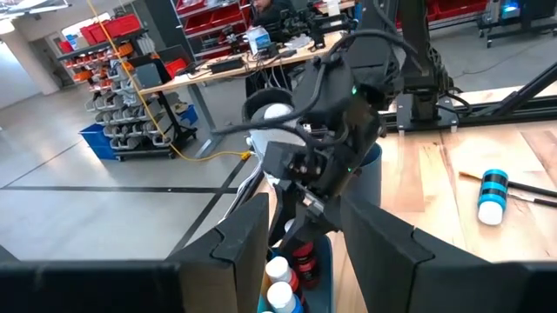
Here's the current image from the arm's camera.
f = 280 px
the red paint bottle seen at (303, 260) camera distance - 35 cm.
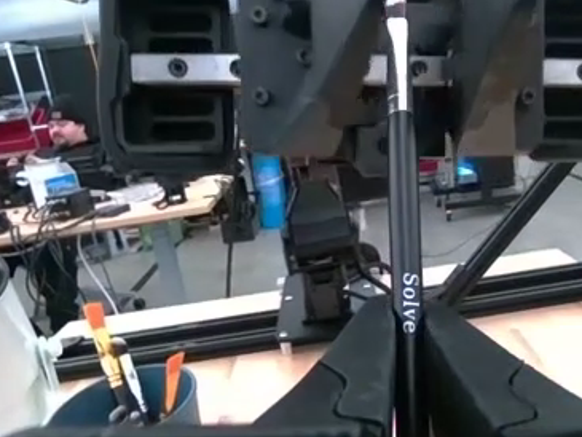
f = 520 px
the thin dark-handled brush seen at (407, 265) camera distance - 10 cm.
